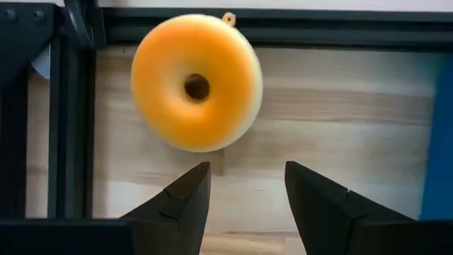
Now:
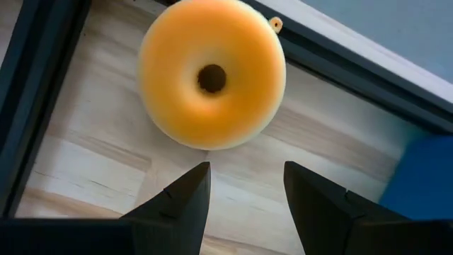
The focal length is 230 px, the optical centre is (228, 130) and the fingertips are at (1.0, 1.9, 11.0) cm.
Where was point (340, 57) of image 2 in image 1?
[319, 20]
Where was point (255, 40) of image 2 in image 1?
[214, 41]
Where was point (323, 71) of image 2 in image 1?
[310, 40]
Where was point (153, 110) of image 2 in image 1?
[158, 130]
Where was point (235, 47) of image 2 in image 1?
[200, 53]
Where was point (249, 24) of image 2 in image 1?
[204, 30]
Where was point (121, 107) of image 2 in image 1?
[141, 139]
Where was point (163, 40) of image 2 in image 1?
[142, 70]
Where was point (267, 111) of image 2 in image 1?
[250, 101]
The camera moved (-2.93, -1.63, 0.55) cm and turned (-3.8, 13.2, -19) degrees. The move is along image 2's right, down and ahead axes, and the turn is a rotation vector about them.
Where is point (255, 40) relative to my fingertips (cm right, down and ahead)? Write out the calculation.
Match in image 1: (214, 41)
Lens distortion: small
Corrected for the turn = (214, 41) rotated by (3.8, -13.2, 19) degrees = (194, 12)
Parallax in x = 194 - 255 = -61 px
Pixels from centre = 194 - 228 = -34 px
Depth = (focal length * move right - pixels from centre * move ahead) / parallax = (230 * (-2.93) - (-34) * 0.55) / (-61) = (-673.9 - (-18.7)) / (-61) = -655.2 / (-61) = 10.7 cm
Right of the camera = (x - centre x) * depth / focal length = (255 - 228) * 10.7 / 230 = 1.3 cm
Down from the camera = (y - centre y) * depth / focal length = (40 - 130) * 10.7 / 230 = -4.2 cm
Offset = (right, down, depth) - fingertips = (1.3, -4.2, 10.7) - (1.0, 1.9, 11.0) = (0.3, -6.1, -0.3) cm
Between the fingers? no
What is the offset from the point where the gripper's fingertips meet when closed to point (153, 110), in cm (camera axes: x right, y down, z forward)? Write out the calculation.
Match in image 1: (158, 130)
Lens distortion: small
Corrected for the turn = (158, 130) rotated by (3.8, -13.2, 19) degrees = (102, 79)
Parallax in x = 102 - 153 = -51 px
Pixels from centre = 102 - 228 = -126 px
Depth = (focal length * move right - pixels from centre * move ahead) / parallax = (230 * (-2.93) - (-126) * 0.55) / (-51) = (-673.9 - (-69.3)) / (-51) = -604.6 / (-51) = 11.9 cm
Right of the camera = (x - centre x) * depth / focal length = (153 - 228) * 11.9 / 230 = -3.9 cm
Down from the camera = (y - centre y) * depth / focal length = (110 - 130) * 11.9 / 230 = -1.0 cm
Offset = (right, down, depth) - fingertips = (-3.9, -1.0, 11.9) - (1.0, 1.9, 11.0) = (-4.9, -2.9, 0.9) cm
Between the fingers? no
